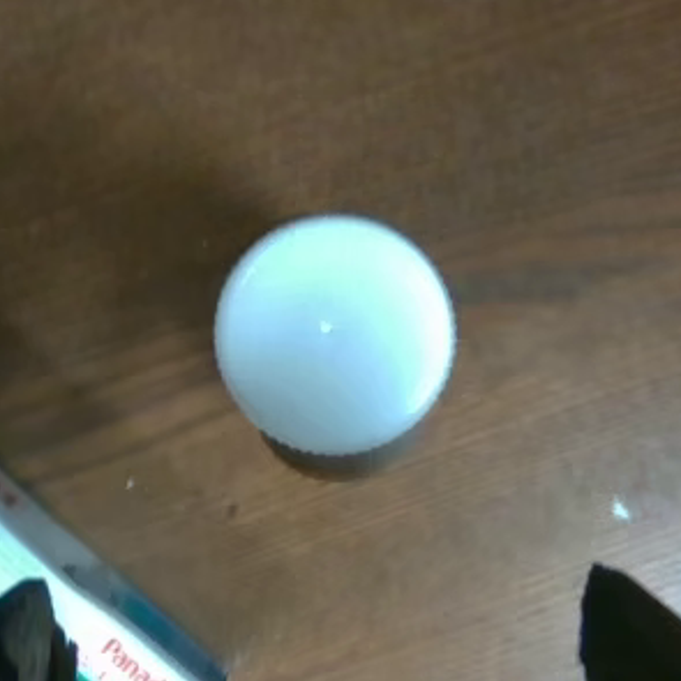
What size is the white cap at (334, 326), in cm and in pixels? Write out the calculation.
True size ~ 3.0 cm
Endpoints: (334, 215), (334, 453)
Apparent size = 453 - 215 = 238 px
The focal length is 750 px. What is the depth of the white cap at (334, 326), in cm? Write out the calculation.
Depth = focal length * true size / apparent size = 750 * 3.0 / 238 = 9.5 cm
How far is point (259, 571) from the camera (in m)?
0.20
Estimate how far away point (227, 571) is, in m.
0.20
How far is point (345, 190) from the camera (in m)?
0.20
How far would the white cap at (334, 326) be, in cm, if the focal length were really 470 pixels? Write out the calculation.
Depth = focal length * true size / apparent size = 470 * 3.0 / 238 = 5.9 cm
